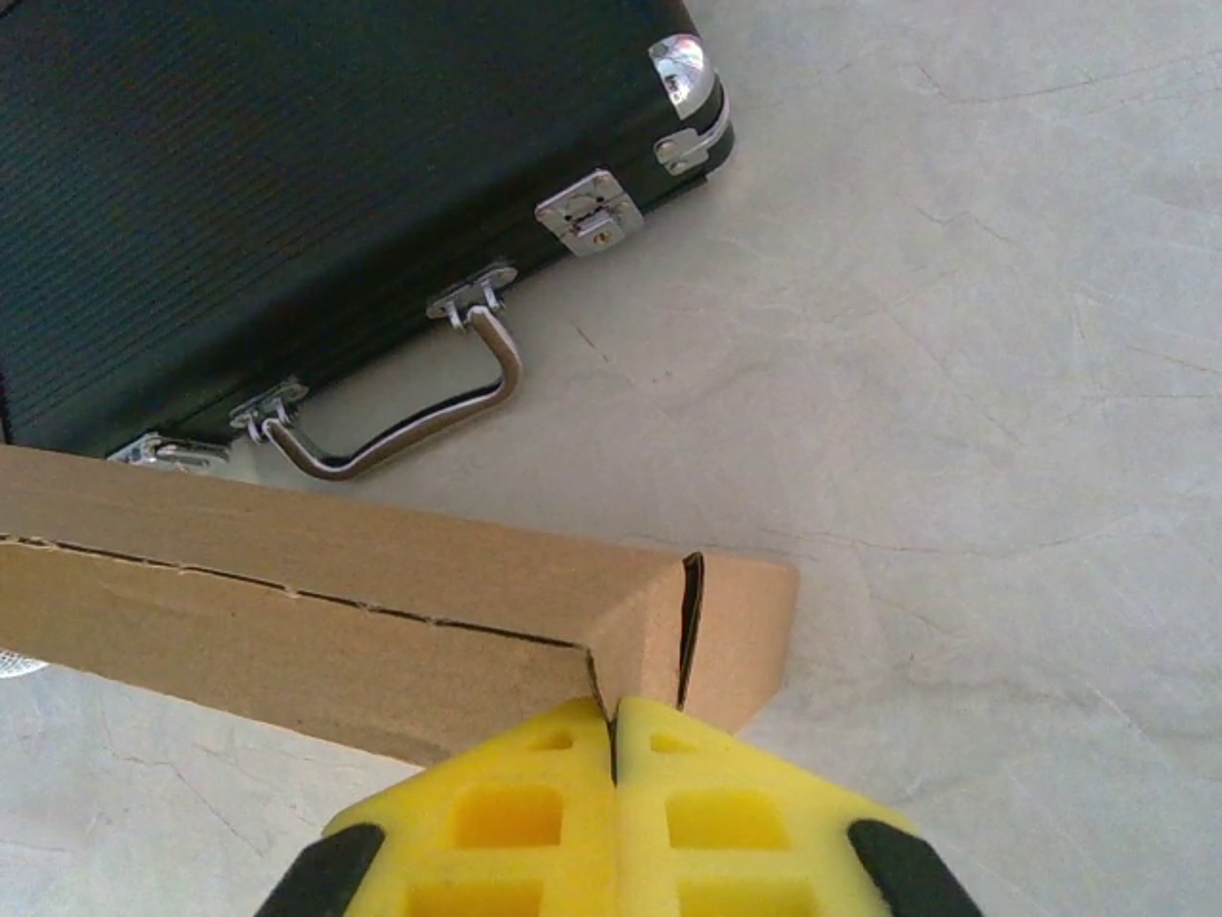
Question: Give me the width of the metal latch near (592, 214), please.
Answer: 27 mm

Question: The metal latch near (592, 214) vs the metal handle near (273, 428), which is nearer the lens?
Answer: the metal latch

